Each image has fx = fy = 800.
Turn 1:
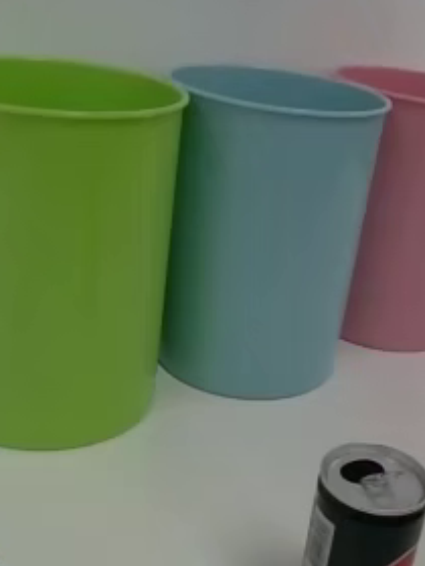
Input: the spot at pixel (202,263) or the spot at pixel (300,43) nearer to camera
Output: spot at pixel (202,263)
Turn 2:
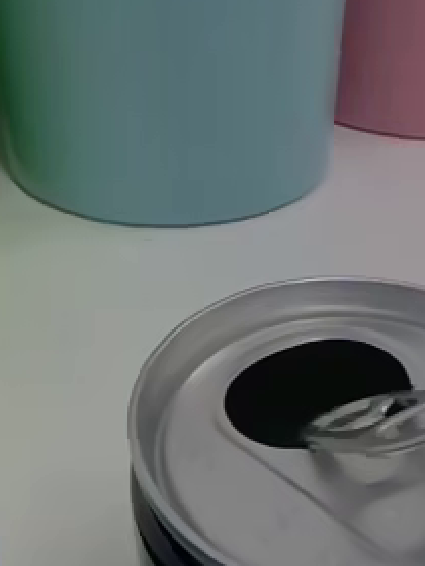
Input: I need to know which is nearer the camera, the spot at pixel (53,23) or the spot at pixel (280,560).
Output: spot at pixel (280,560)
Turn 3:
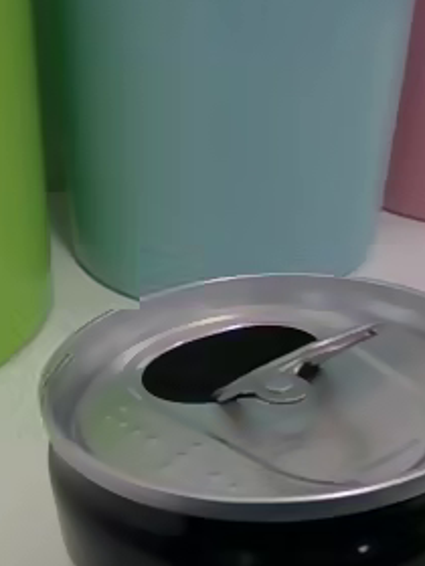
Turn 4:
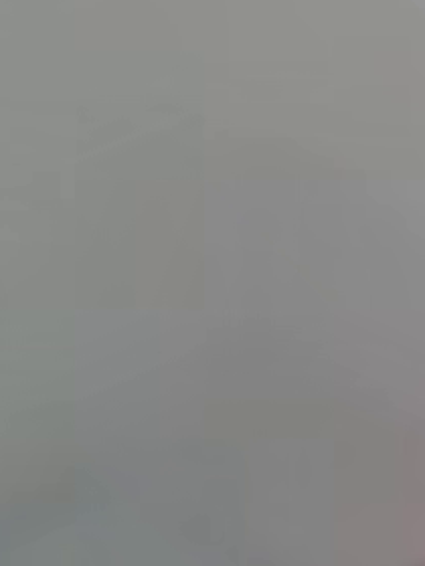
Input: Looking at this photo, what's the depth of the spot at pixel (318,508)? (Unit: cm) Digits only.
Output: 25.7
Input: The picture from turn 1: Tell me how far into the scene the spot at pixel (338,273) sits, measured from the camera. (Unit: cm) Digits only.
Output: 58.9
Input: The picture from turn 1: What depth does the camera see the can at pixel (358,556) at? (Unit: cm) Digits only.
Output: 34.6
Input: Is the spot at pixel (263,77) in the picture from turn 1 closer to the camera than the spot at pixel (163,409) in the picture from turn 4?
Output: No
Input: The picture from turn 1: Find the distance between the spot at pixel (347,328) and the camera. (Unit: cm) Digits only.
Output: 70.0
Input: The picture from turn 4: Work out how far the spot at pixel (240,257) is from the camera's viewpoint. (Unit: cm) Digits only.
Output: 21.0
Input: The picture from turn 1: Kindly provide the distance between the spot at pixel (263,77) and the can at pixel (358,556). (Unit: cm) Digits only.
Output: 42.4
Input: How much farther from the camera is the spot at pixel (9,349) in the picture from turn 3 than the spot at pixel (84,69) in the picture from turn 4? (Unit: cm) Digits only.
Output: 13.3
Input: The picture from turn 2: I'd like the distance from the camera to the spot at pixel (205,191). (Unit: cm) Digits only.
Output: 32.3
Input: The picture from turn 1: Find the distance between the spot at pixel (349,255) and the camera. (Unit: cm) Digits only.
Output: 59.2
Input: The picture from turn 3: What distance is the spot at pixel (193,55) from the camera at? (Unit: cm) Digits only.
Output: 28.6
